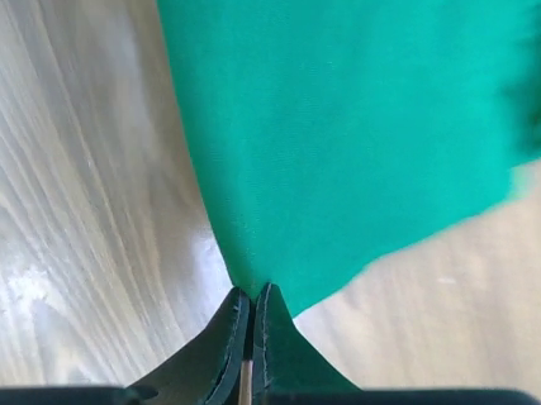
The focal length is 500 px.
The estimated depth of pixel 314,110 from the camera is 21cm.
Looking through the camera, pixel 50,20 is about 20cm away.
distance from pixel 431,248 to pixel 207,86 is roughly 14cm
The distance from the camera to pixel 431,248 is 26cm.
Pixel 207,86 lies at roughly 20cm from the camera.
